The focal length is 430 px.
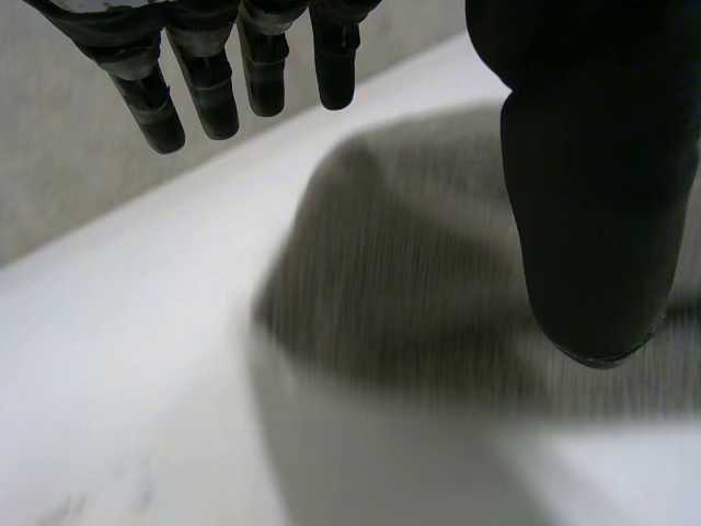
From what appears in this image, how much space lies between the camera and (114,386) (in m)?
0.276

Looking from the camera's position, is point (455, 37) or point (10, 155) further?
point (455, 37)

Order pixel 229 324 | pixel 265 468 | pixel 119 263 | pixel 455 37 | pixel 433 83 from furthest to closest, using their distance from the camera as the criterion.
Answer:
pixel 455 37 > pixel 433 83 > pixel 119 263 > pixel 229 324 > pixel 265 468

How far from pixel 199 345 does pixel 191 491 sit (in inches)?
4.22

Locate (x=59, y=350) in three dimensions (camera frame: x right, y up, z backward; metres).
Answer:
(-0.237, -0.068, -0.346)

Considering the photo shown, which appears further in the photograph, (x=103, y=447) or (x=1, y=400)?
(x=1, y=400)

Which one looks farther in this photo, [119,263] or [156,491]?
[119,263]

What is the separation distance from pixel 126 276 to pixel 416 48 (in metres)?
0.624

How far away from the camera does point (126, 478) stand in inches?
8.25

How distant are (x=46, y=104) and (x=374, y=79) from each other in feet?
1.631

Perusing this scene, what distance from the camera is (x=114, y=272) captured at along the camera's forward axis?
1.458 feet

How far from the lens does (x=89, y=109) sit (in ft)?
2.024

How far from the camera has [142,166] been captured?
0.673m

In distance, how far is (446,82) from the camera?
1.843ft

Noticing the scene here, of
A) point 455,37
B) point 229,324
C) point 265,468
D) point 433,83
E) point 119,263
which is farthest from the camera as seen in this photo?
point 455,37

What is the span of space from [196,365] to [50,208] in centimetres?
55.0

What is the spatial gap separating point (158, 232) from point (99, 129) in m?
0.260

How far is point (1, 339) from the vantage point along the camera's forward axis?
0.413 metres

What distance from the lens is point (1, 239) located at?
25.21 inches

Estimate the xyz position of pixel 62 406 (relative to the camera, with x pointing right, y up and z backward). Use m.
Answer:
(-0.189, -0.091, -0.279)

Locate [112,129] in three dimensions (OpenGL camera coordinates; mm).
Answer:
(-358, 205, -638)

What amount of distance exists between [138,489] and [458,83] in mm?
531

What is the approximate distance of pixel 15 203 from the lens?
24.78 inches
